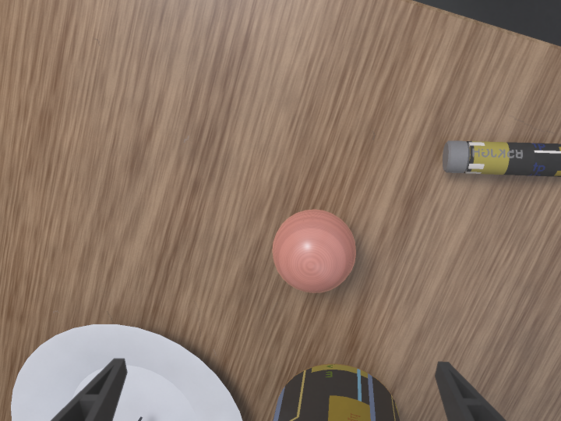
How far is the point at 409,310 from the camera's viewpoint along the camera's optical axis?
0.870 feet

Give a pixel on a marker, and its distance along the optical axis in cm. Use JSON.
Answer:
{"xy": [502, 158], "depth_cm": 22.3}

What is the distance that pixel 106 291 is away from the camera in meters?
0.29

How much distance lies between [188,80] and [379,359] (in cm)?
19.2

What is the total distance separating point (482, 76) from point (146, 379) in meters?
0.26

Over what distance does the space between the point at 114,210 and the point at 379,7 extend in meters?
0.18

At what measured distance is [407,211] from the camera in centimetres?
25.1

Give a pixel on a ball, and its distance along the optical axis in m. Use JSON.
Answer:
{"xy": [314, 251], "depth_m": 0.220}

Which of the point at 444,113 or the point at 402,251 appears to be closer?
the point at 444,113

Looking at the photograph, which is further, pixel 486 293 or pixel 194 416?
pixel 194 416

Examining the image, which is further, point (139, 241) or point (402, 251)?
point (139, 241)

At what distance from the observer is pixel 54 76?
259 millimetres

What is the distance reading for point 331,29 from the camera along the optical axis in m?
0.23

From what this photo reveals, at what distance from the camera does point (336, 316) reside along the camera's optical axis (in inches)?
10.72

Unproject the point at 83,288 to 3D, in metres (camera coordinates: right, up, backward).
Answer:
(-0.122, -0.048, -0.291)

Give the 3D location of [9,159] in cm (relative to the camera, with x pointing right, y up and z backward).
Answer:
(-15.9, 3.0, -27.6)

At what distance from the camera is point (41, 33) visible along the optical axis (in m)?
0.25

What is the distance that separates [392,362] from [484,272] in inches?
2.93

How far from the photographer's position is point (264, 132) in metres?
0.25
